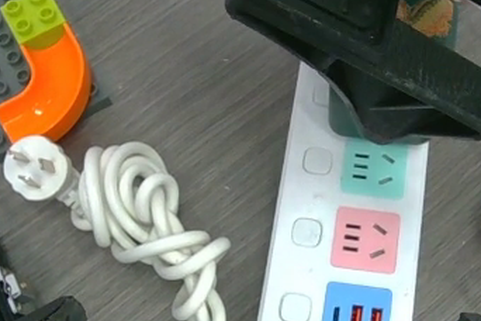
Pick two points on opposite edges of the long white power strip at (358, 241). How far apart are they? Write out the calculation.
Real size ≈ 7.8 cm
Endpoints: (272, 227), (418, 251)
Size in pixels = sqrt((418 - 272)^2 + (251 - 227)^2) = 148 px
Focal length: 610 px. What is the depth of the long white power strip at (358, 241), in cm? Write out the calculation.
Depth = focal length * real size / size in pixels = 610 * 7.8 / 148 = 32.1 cm
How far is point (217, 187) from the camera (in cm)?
36.6
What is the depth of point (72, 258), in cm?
35.6
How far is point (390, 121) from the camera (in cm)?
24.6
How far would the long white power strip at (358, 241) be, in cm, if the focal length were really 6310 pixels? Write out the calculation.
Depth = focal length * real size / size in pixels = 6310 * 7.8 / 148 = 332.6 cm
